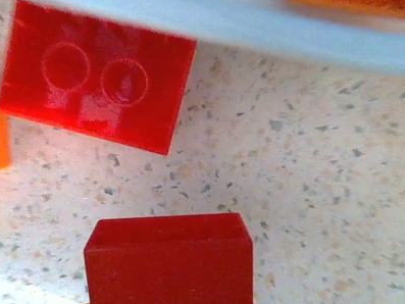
Measured from the camera, the red two-stud brick at (x=94, y=75) is 10 centimeters away.
From where the picture was taken, the surface at (x=264, y=217) is about 13 centimeters away.
The vector from the surface at (x=149, y=167) to the surface at (x=125, y=91) has a length of 3 centimeters.
Of the surface at (x=392, y=181) and the surface at (x=125, y=91), the one nearer the lens is the surface at (x=125, y=91).
